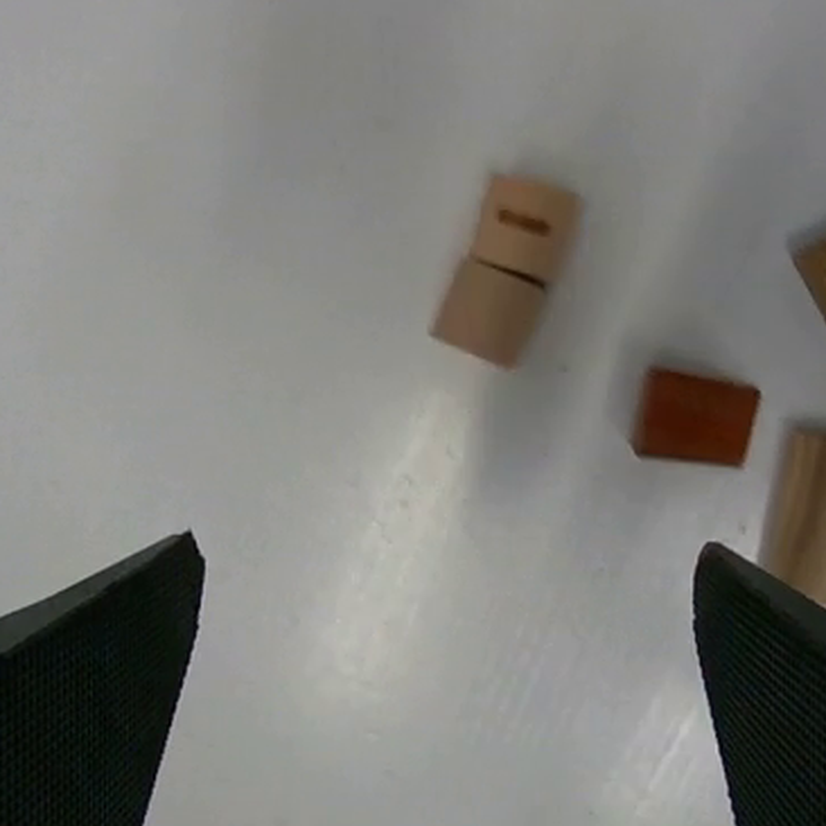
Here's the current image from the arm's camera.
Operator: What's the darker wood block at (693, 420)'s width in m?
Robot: 0.039 meters
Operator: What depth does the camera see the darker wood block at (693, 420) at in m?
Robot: 0.296 meters
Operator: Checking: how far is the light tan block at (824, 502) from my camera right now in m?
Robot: 0.294 meters
